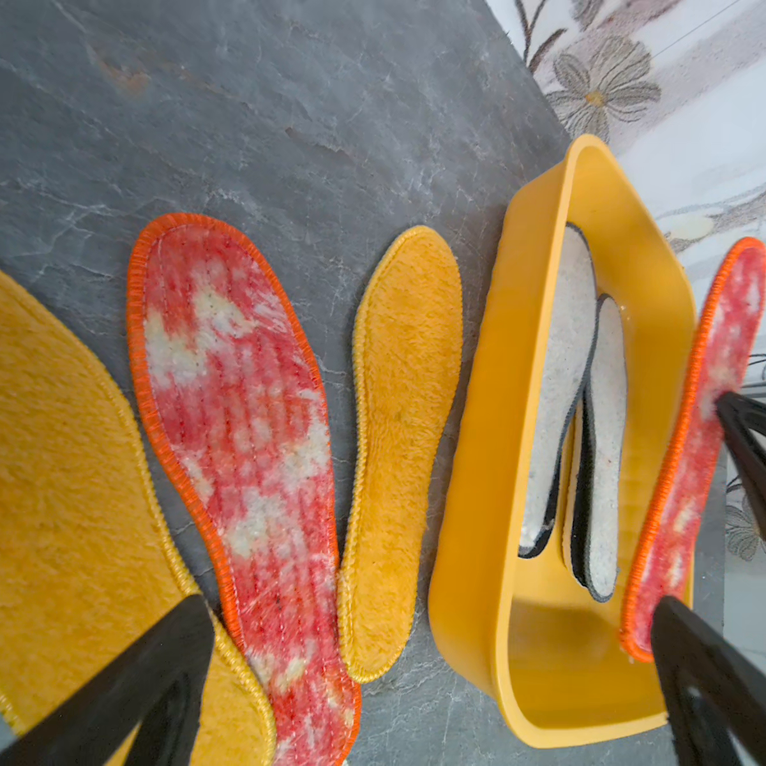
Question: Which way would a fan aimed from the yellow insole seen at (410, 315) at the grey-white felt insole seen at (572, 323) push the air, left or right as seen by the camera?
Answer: Right.

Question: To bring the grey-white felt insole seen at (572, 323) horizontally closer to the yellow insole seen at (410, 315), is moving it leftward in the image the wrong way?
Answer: No.

